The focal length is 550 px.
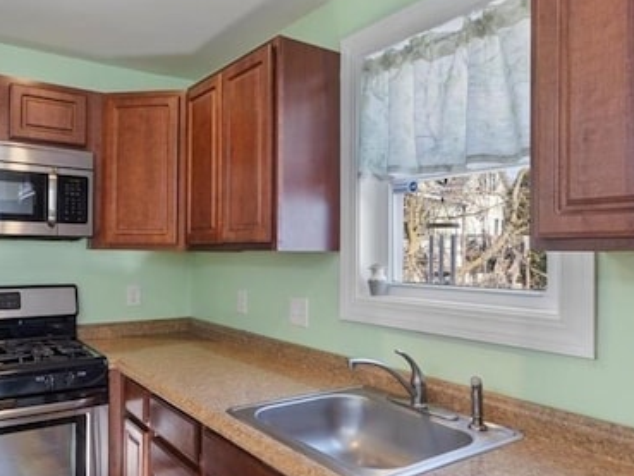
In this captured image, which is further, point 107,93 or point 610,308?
point 107,93

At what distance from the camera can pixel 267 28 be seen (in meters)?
2.54

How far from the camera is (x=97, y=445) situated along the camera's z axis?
2211 mm

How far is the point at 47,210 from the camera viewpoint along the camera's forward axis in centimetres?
246

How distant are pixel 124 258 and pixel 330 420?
5.78 feet

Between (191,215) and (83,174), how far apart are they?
58cm

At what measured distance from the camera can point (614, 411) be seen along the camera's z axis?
1.29 m

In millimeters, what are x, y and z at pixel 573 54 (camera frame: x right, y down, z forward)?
(454, -324, 1031)

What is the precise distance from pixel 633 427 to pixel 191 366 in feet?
4.97

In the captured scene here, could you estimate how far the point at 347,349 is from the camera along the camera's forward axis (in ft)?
6.80

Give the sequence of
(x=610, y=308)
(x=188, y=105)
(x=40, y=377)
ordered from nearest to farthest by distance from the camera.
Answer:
(x=610, y=308) → (x=40, y=377) → (x=188, y=105)

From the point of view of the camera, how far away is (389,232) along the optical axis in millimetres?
2047

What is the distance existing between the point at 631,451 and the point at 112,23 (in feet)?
8.19

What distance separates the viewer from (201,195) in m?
2.41

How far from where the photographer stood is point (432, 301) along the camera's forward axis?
1826 mm

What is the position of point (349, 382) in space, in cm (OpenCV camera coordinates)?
(12, 52, 193)

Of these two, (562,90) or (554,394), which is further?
(554,394)

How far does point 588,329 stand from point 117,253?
2410 mm

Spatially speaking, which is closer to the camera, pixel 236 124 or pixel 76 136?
pixel 236 124

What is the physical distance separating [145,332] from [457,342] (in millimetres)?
1956

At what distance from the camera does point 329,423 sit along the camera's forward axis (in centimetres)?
173

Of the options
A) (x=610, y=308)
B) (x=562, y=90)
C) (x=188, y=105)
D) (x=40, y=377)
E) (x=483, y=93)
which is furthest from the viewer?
(x=188, y=105)

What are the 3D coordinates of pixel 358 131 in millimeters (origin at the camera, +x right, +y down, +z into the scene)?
(148, -386, 2062)
